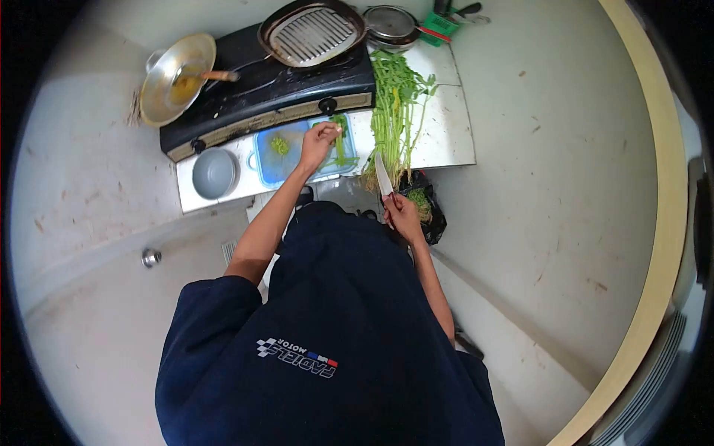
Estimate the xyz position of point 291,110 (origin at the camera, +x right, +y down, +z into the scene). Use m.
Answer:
(-0.203, -0.346, 0.567)

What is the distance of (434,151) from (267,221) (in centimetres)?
56.8

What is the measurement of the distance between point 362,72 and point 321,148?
0.270 meters

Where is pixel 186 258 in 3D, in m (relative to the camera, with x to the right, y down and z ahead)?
(-0.668, 0.101, 0.674)

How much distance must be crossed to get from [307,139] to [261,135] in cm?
23.1

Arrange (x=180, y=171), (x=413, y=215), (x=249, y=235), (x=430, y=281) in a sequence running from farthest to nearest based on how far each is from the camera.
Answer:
(x=180, y=171)
(x=413, y=215)
(x=430, y=281)
(x=249, y=235)

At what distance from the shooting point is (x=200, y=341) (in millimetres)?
168

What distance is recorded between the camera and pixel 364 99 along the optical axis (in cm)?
57.8

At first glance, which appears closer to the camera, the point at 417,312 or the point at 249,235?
the point at 417,312

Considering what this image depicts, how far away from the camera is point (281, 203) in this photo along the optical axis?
1.424ft

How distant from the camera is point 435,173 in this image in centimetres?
112.9

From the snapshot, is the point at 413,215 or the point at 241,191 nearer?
the point at 413,215

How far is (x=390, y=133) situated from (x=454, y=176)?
395 millimetres

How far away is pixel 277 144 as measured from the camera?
2.018 feet

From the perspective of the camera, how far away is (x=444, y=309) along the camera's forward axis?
0.456 metres

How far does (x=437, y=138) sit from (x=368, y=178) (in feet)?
0.907

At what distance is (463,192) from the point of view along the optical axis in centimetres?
85.7

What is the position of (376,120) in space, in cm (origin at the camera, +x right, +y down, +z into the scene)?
(4.4, -33.9, 63.9)

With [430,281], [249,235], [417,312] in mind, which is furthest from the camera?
[430,281]

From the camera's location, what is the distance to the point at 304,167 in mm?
485

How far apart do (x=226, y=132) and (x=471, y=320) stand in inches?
43.97

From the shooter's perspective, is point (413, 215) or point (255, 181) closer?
point (413, 215)

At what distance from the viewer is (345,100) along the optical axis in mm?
571
